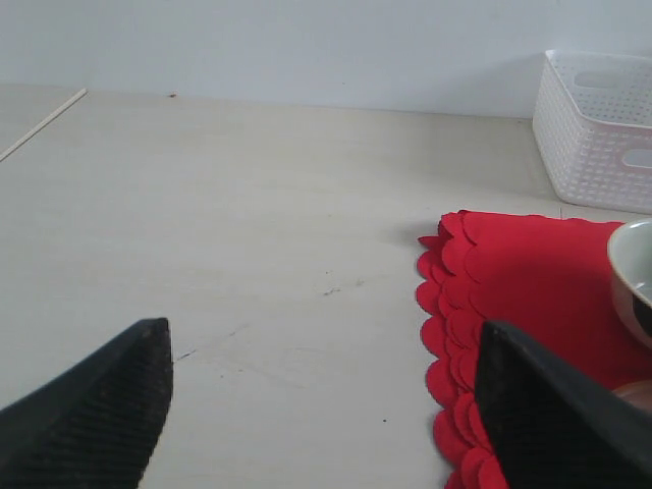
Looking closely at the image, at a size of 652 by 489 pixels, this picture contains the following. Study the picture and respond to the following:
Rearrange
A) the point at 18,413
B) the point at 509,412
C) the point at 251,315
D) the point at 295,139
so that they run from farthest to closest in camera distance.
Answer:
the point at 295,139 > the point at 251,315 > the point at 509,412 > the point at 18,413

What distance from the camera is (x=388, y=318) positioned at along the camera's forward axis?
12.98 inches

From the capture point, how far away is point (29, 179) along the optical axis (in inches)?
17.82

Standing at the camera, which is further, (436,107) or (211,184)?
(436,107)

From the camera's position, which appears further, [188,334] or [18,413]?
[188,334]

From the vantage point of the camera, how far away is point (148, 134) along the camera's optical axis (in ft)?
1.75

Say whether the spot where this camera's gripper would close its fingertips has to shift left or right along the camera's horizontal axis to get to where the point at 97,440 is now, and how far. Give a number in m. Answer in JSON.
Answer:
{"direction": "left", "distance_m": 0.039}

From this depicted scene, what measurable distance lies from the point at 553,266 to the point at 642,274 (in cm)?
5.4

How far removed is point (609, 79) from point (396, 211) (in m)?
0.31

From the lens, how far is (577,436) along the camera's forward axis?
0.08 m

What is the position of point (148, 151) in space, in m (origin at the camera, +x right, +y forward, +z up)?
(-0.176, 0.505, 0.071)

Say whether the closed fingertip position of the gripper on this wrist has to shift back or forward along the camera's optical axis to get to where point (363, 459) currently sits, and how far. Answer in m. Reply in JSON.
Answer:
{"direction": "forward", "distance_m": 0.131}

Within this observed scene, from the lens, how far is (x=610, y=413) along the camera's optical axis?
7.9cm

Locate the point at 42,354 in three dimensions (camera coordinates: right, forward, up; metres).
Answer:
(-0.165, 0.297, -0.077)

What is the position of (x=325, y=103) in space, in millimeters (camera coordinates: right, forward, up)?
(2, 616, 146)

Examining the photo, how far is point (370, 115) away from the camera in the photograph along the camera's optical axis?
23.63 inches

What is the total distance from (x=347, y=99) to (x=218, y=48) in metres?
0.16

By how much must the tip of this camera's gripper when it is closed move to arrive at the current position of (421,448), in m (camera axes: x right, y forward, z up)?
(0.048, 0.137, -0.083)

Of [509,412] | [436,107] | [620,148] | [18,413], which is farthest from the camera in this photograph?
[436,107]

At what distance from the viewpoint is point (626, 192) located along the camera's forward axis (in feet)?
1.40

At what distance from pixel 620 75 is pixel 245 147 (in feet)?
1.36

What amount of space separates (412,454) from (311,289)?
0.13m

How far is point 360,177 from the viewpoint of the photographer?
0.48 m

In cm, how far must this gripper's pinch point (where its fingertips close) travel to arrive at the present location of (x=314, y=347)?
19.4

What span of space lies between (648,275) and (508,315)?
0.10 m

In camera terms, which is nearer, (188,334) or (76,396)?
(76,396)

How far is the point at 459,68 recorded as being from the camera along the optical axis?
22.80 inches
